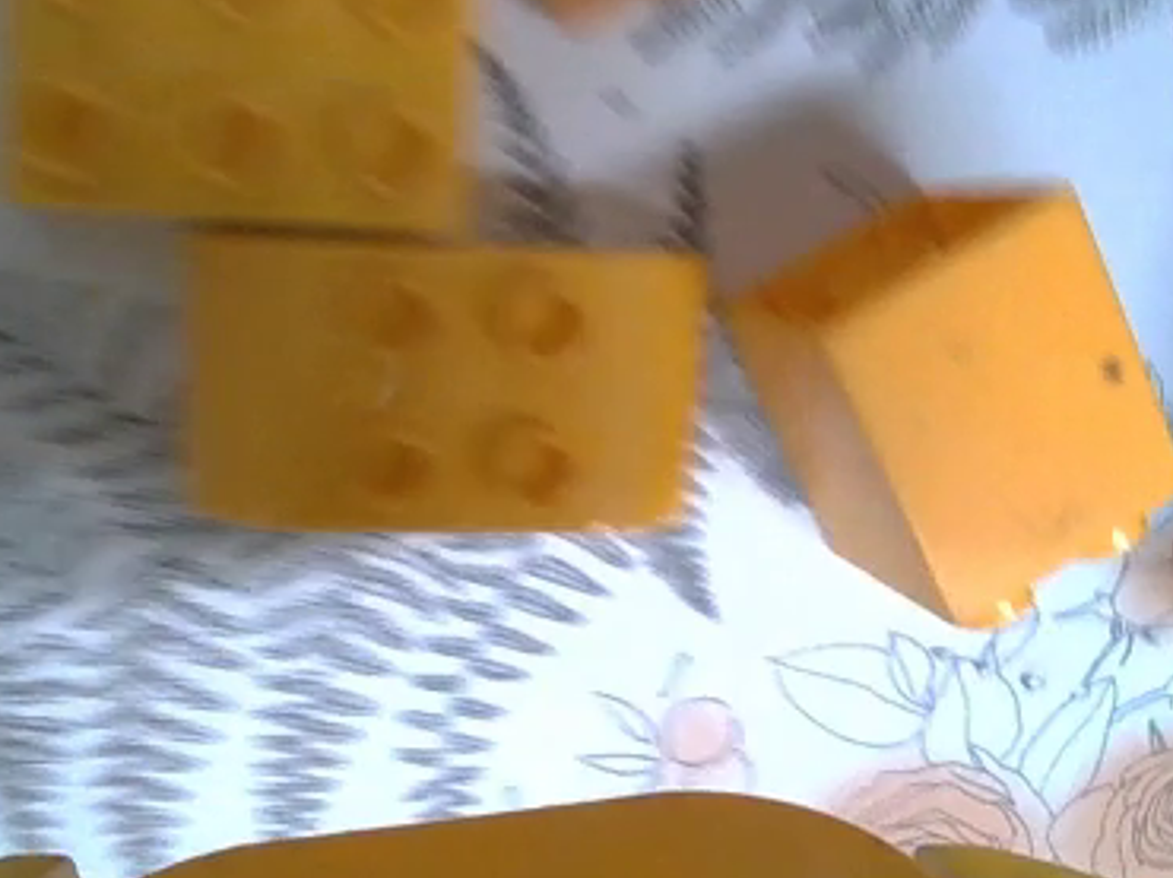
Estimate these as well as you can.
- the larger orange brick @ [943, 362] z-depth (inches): 5
